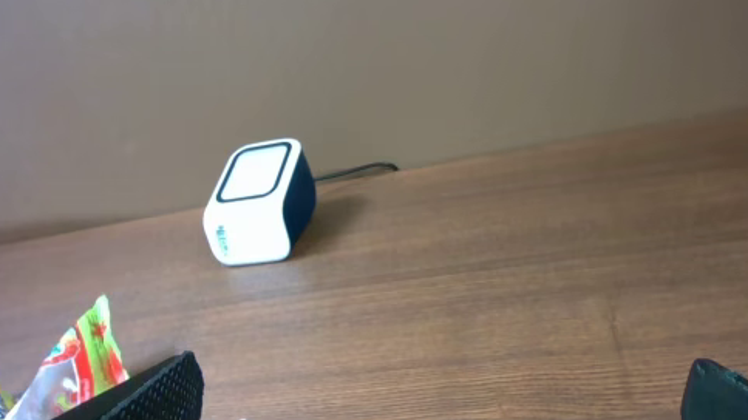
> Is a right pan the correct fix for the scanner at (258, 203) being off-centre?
no
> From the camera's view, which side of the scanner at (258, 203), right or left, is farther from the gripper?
left
